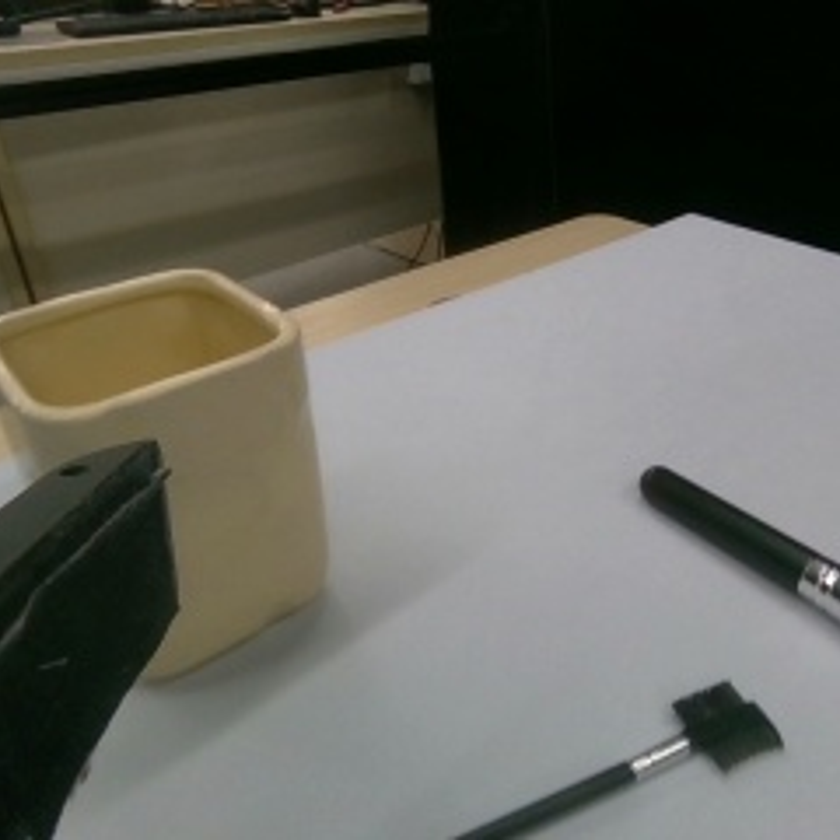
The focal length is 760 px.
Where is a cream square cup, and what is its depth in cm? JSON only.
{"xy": [155, 358], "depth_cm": 27.6}
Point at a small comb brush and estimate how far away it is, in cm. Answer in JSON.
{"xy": [733, 733], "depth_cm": 22.9}
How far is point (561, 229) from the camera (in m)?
0.693
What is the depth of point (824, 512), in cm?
32.1
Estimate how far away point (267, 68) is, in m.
1.090
